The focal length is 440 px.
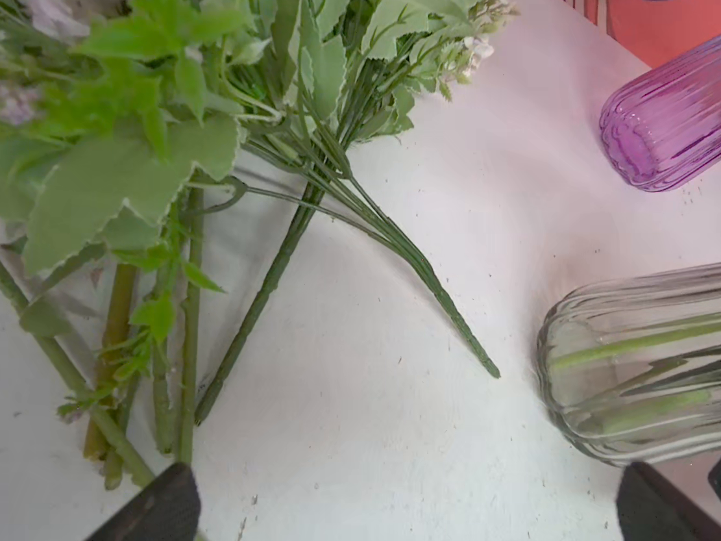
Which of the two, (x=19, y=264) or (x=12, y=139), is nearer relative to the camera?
(x=12, y=139)

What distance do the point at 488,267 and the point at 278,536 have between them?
7.19 inches

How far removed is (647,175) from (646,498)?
389mm

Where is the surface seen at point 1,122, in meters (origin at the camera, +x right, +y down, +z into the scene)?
(-0.086, -0.034, 0.114)

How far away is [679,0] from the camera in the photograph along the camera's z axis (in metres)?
0.47

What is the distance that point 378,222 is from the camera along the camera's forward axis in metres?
0.24

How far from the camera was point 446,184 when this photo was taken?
28.8cm

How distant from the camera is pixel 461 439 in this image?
0.23m

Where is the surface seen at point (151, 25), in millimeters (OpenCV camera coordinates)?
(-50, -56, 109)

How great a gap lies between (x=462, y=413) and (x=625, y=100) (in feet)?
1.06

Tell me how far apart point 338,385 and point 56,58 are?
0.514 feet

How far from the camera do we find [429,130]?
29.7cm

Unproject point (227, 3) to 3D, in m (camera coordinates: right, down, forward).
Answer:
(-0.035, -0.066, 0.116)

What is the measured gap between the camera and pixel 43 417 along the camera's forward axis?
16.8 centimetres

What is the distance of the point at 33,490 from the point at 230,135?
0.425 feet

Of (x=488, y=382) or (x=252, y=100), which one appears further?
(x=488, y=382)

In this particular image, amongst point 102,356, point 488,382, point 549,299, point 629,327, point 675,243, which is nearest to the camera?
point 102,356

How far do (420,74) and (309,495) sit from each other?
8.30 inches

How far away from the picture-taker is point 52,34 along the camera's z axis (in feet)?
0.36

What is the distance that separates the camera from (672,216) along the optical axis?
0.42 metres

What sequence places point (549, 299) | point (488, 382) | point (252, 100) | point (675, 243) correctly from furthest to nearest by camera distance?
point (675, 243), point (549, 299), point (488, 382), point (252, 100)

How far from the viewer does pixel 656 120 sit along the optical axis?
34.8 centimetres

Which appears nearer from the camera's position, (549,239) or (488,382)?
(488,382)
